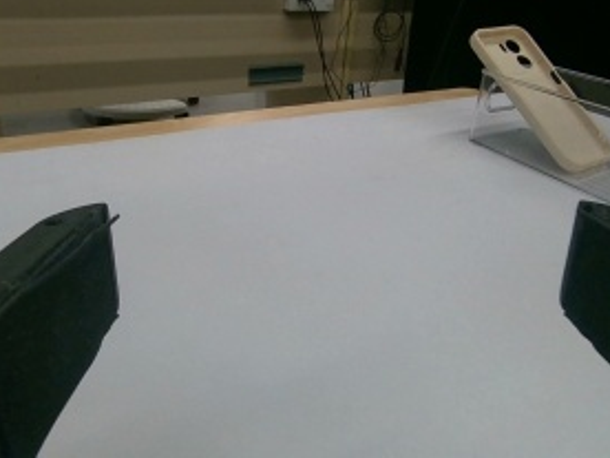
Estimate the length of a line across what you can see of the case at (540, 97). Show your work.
Real size ≈ 17.2 cm
Opposite edges: (487, 27), (594, 168)
Apparent size = sqrt((594 - 487)^2 + (168 - 27)^2) = 177 px
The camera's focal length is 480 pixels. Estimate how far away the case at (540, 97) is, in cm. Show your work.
Distance = focal length * real size / apparent size = 480 * 17.2 / 177 = 46.6 cm
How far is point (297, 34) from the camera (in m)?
1.62
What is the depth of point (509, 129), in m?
0.48
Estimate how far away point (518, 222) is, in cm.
34.6
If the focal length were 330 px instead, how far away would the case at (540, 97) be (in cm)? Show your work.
Distance = focal length * real size / apparent size = 330 * 17.2 / 177 = 32.1 cm
